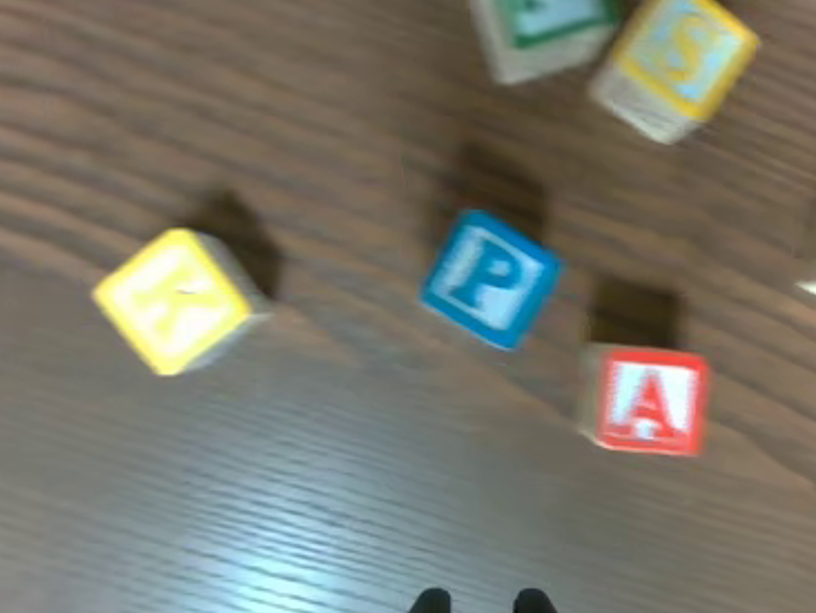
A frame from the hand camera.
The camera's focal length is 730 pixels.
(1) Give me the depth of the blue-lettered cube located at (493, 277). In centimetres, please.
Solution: 20.2 cm
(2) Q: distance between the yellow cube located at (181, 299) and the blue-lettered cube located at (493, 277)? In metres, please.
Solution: 0.085 m
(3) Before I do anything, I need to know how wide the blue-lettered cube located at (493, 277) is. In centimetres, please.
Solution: 3.0 cm
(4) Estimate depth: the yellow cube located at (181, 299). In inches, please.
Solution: 7.7 in
